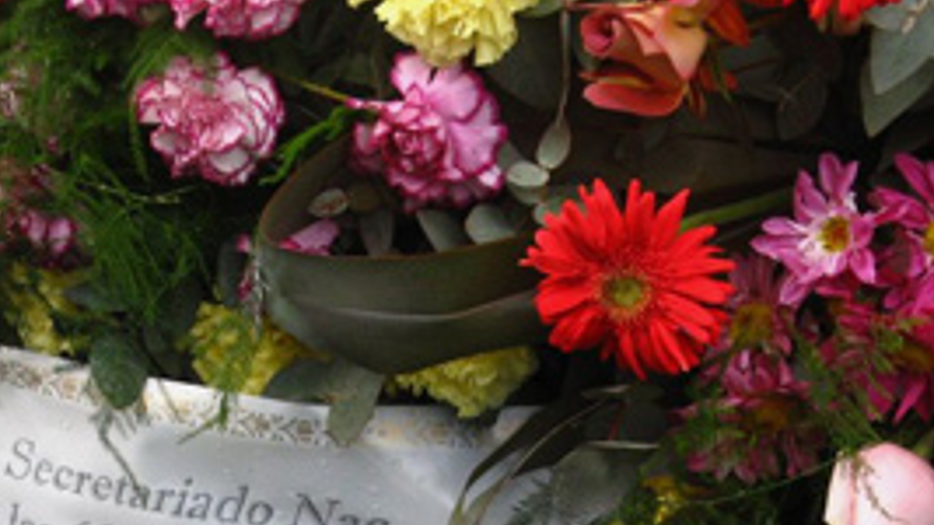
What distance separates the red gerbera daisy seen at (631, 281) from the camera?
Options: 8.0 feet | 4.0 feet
4.0 feet
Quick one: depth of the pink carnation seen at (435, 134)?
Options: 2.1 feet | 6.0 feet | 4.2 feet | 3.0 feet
4.2 feet
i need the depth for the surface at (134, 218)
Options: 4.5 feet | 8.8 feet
4.5 feet
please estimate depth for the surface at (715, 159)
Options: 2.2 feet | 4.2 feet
4.2 feet
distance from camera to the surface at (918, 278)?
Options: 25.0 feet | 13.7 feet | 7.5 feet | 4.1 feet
4.1 feet
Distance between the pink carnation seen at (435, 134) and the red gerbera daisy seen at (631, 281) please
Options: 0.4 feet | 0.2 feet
0.4 feet
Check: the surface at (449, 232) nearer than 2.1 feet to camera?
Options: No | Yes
No
